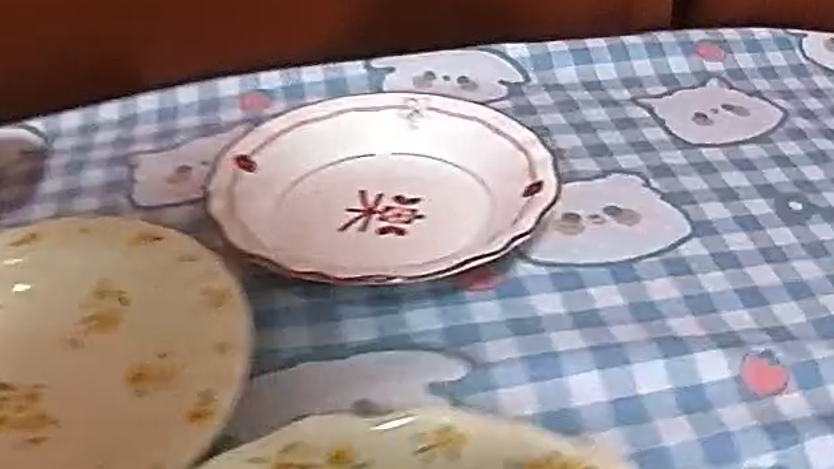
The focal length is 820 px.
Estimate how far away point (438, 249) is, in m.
0.395
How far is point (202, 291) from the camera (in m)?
0.345
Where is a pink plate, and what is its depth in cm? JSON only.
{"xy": [351, 189], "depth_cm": 44.2}
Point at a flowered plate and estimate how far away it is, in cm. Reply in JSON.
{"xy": [48, 374], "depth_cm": 35.4}
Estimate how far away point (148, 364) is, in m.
0.344
